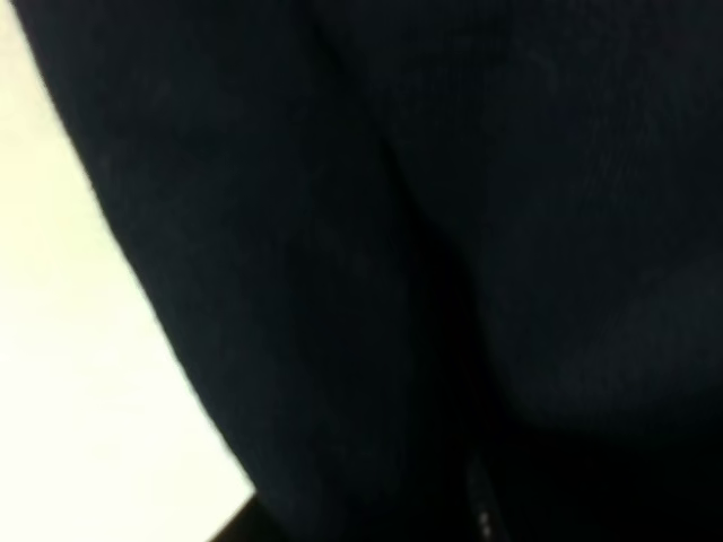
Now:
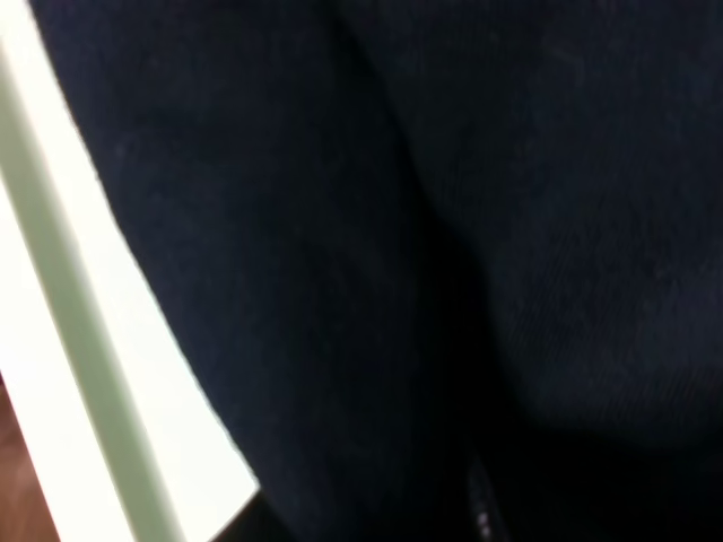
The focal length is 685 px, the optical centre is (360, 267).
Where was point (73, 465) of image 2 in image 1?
out of view
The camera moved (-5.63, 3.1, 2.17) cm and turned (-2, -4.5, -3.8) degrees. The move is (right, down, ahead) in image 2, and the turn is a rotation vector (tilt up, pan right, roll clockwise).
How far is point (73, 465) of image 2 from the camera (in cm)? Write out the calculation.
In image 1: out of view, so can't triangulate
Estimated depth ≈ 21.1 cm
